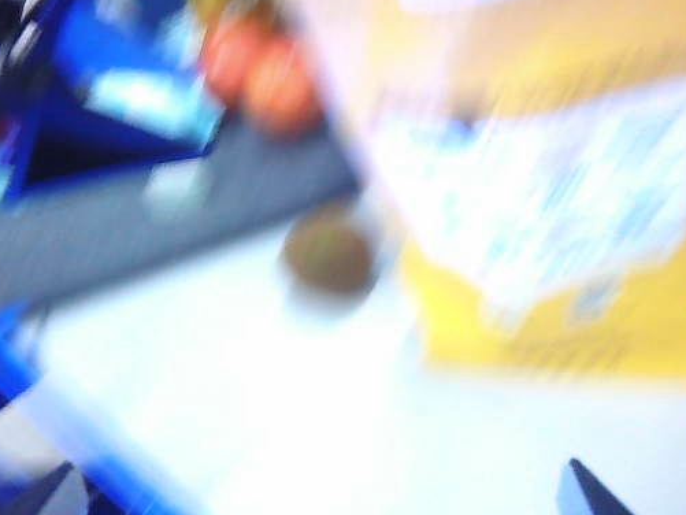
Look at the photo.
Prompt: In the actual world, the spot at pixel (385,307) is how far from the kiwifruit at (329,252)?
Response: 54 mm

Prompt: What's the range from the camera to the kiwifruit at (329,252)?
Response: 415 mm

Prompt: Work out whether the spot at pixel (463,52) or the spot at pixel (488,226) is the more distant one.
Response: the spot at pixel (488,226)

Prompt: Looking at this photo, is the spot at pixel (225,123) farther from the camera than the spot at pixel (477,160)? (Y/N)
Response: Y

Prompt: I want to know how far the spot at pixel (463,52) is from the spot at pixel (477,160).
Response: 46 mm

